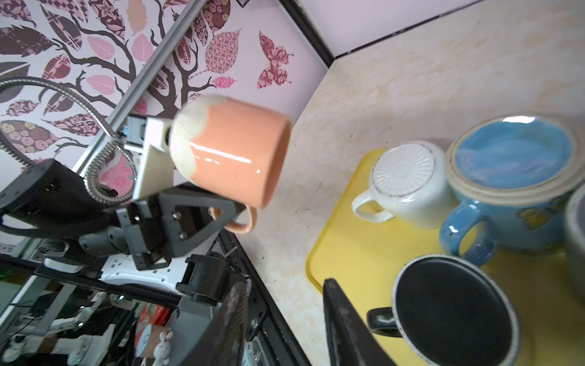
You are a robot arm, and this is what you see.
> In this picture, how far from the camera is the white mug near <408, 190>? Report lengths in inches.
roughly 9.4 in
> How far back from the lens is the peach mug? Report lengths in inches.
roughly 6.3 in
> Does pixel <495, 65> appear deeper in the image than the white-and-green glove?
no white-and-green glove in view
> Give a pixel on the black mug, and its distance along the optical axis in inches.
<452, 313>, 6.2 in
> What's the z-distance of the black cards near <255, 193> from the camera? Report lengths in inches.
black cards not found
